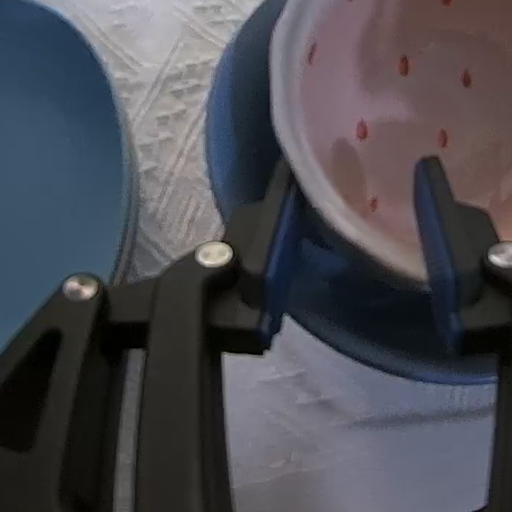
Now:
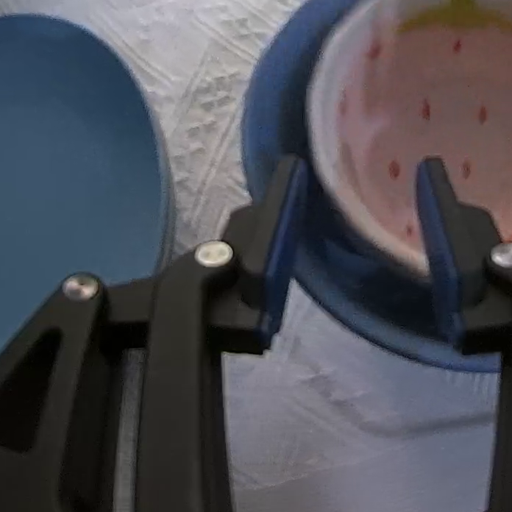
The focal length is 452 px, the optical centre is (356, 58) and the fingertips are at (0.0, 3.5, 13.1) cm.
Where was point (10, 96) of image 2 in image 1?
out of view
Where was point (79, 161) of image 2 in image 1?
[47, 148]
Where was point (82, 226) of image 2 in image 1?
[48, 216]
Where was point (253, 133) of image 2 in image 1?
[222, 122]
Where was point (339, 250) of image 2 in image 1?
[313, 248]
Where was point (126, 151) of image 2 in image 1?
[93, 139]
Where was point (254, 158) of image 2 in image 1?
[222, 147]
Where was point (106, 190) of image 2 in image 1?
[72, 179]
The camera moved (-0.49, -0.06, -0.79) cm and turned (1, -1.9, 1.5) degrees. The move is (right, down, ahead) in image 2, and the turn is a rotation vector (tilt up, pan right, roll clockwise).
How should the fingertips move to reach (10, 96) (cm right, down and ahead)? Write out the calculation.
In image 1: out of view, so can't triangulate
Depth ≈ 19.1 cm
Right of the camera ≈ -18.7 cm
Down from the camera ≈ 2.1 cm
From the fingertips = (right, down, depth) - fingertips = (-18.7, 2.1, 19.1) - (0.0, 3.5, 13.1) = (-18.7, -1.4, 6.0) cm
Between the fingers? no
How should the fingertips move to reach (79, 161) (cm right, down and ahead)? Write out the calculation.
In image 1: (47, 148)
Lens distortion: too large to triangulate
Depth ≈ 18.4 cm
Right of the camera ≈ -13.3 cm
Down from the camera ≈ 5.0 cm
From the fingertips = (right, down, depth) - fingertips = (-13.3, 5.0, 18.4) - (0.0, 3.5, 13.1) = (-13.3, 1.5, 5.3) cm
Between the fingers? no
